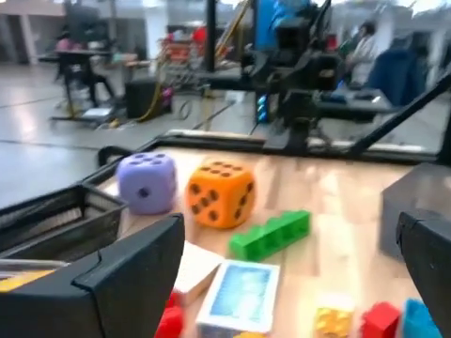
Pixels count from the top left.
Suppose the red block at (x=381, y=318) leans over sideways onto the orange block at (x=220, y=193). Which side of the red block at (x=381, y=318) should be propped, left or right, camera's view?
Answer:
left
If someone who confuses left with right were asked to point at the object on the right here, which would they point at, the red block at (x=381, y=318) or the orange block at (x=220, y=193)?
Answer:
the orange block
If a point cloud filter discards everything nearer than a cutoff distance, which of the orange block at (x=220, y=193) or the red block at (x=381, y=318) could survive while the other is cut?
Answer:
the orange block
